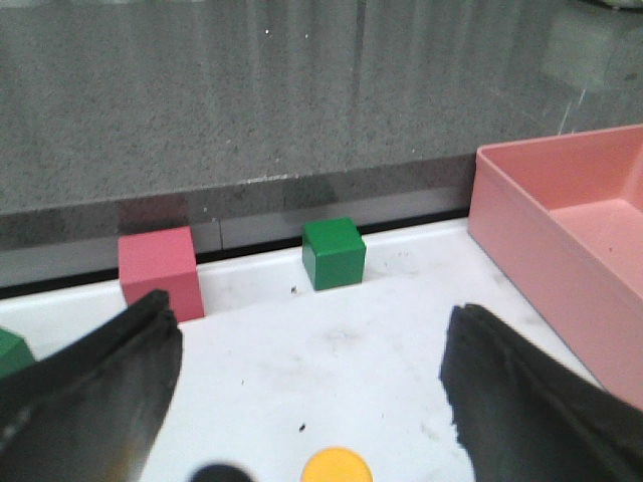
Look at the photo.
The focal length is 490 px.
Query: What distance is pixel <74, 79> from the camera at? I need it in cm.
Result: 60.0 centimetres
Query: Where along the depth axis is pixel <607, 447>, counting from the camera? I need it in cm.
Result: 6.5 centimetres
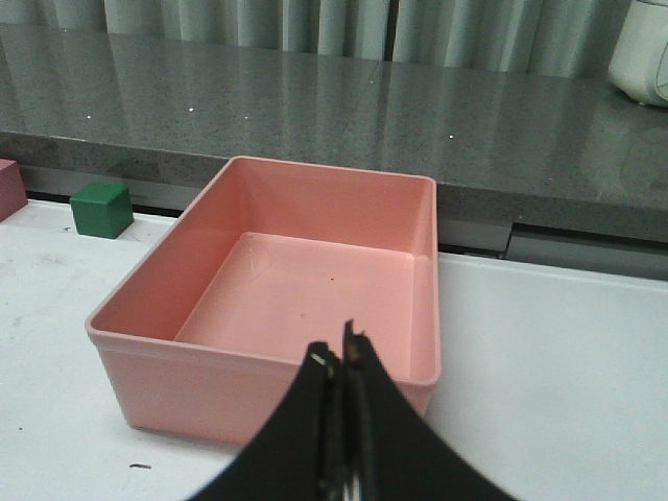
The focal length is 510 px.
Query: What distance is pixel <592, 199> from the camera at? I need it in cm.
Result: 58.0 centimetres
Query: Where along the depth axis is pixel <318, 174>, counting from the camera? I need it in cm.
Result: 59.2 centimetres
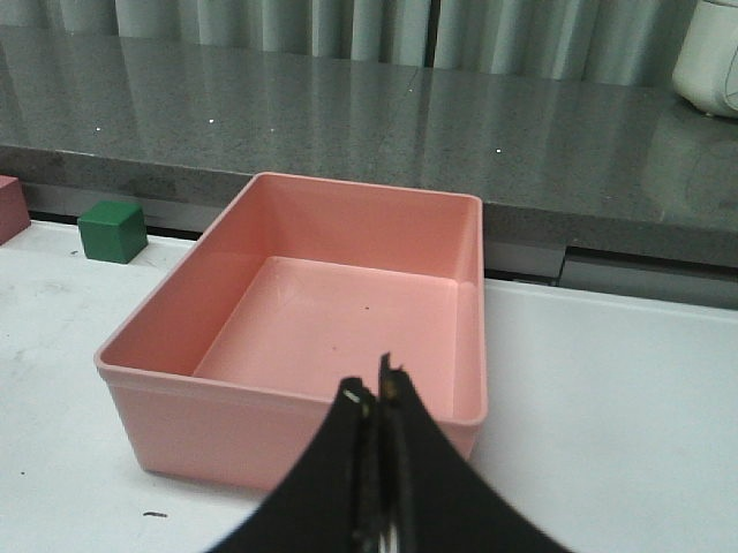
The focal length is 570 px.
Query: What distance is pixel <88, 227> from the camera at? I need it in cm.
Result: 61.0 centimetres
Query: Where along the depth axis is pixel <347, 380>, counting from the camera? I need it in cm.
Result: 11.1 centimetres
